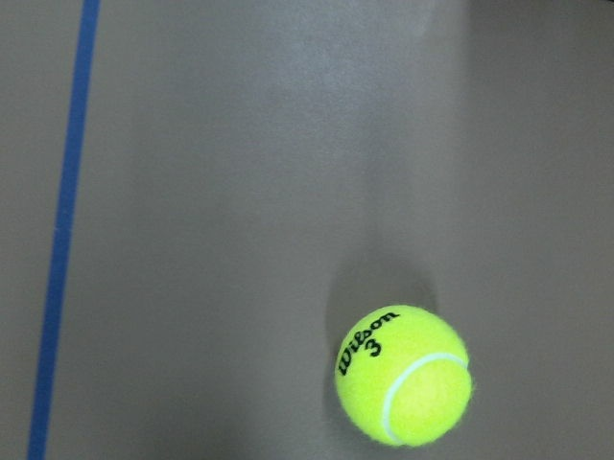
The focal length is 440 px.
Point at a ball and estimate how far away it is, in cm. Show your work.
Pixel: (401, 374)
Endpoints: (335, 375), (470, 375)
Apparent span = 470 − 335 = 135 px
Real span ≈ 7.2 cm
Depth = focal length × real span / apparent span = 440 × 7.2 / 135 = 23.5 cm
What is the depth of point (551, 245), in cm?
29.2
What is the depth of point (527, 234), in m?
0.292
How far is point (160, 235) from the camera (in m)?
0.283
